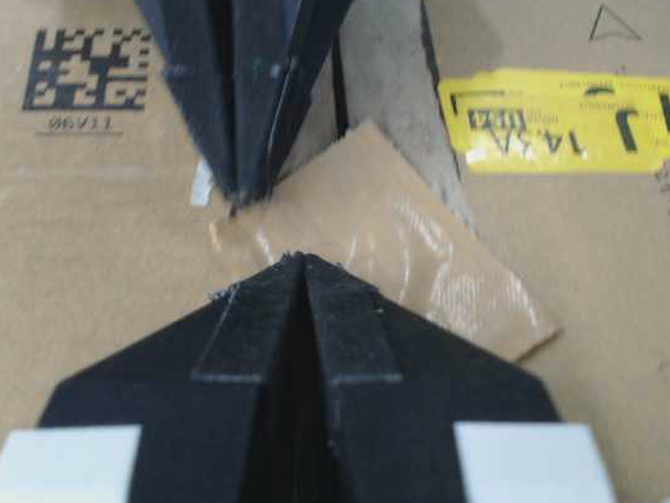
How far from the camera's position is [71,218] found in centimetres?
18.2

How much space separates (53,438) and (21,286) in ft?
0.37

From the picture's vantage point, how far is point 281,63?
0.15 meters

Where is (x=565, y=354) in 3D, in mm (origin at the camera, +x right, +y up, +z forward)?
(48, -21, 168)

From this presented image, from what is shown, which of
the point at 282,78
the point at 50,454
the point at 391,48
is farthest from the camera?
the point at 391,48

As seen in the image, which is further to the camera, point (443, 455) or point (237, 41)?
point (237, 41)

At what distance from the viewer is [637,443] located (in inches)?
6.24

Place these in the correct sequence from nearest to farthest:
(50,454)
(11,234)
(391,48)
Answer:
(50,454), (11,234), (391,48)

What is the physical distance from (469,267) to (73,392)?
0.368ft

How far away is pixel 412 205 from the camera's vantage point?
0.18 m

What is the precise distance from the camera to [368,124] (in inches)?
7.51

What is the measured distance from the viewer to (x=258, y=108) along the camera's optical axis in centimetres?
15.8

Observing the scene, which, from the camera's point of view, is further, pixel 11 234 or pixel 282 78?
pixel 11 234

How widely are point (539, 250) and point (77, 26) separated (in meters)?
0.13

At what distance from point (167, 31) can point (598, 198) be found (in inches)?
4.13

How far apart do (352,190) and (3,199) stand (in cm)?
8.1

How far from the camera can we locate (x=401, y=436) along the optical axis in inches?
2.85

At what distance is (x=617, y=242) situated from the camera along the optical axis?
0.18 metres

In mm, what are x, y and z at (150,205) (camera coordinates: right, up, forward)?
(-42, 11, 183)

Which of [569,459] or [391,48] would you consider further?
[391,48]

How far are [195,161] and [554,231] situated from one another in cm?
8.5

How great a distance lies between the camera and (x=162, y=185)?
7.32 inches

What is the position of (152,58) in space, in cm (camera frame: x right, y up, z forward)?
(-4.7, 5.0, 20.6)
